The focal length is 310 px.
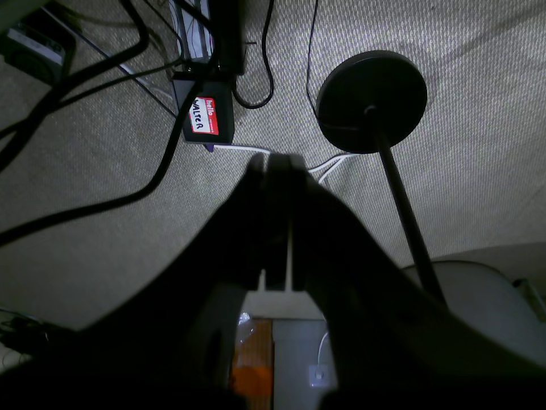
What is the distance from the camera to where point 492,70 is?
514mm

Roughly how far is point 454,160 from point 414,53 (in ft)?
0.873

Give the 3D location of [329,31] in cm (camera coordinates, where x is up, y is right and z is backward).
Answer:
(27.0, 8.8, -48.1)

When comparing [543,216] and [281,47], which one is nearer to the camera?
[281,47]

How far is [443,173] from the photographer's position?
2.229 ft

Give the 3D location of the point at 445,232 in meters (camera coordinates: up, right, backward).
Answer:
(-0.073, 0.463, -0.823)

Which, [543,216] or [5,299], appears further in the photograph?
[5,299]

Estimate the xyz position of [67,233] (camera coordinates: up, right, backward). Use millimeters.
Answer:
(-77, -552, -851)

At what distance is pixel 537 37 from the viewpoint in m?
0.474

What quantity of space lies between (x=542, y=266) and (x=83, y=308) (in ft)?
5.123

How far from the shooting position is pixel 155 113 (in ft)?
1.918

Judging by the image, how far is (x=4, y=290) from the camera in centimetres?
108.5

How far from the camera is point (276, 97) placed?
0.565 m

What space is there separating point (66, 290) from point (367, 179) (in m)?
1.051

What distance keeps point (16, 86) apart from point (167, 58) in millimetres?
284

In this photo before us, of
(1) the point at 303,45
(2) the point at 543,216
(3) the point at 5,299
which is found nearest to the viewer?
(1) the point at 303,45

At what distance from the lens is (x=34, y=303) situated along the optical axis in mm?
1152

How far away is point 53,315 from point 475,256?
150.6 cm

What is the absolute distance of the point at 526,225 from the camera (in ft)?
2.605

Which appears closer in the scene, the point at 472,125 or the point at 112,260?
the point at 472,125

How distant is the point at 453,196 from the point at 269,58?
531 millimetres

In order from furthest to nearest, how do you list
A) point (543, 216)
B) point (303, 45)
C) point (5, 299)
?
point (5, 299) → point (543, 216) → point (303, 45)

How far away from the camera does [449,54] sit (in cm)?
49.8
